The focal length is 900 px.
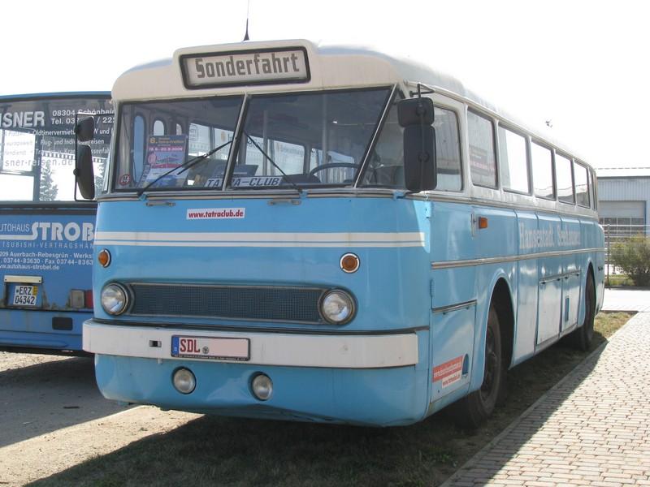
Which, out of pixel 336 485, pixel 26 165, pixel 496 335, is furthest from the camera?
pixel 26 165

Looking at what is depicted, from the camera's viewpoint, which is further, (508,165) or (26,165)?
(26,165)

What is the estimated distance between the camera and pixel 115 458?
643 cm

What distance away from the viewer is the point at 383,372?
5703mm

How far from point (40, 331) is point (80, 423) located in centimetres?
205

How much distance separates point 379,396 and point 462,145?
2297mm

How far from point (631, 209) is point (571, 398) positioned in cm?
5011

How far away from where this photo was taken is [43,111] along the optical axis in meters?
10.2

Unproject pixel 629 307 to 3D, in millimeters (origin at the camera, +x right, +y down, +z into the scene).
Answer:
(6878, 1442, 20375)

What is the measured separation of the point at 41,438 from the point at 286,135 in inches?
130

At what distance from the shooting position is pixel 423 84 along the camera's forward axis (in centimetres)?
624

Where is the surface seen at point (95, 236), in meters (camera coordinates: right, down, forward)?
(-1.67, -0.05, 6.56)

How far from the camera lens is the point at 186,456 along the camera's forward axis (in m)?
6.44

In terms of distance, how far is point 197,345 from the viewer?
5.96 metres

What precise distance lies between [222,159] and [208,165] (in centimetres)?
14

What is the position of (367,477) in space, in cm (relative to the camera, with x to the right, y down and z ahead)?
(28, 154, 591)

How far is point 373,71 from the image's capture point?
5949 mm

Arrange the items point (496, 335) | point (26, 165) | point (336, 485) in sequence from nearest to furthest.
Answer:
point (336, 485)
point (496, 335)
point (26, 165)

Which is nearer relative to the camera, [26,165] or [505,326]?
[505,326]

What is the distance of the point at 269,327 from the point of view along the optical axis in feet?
19.1

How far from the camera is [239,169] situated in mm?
6219

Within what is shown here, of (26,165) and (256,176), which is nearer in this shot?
(256,176)

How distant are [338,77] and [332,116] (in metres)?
0.26
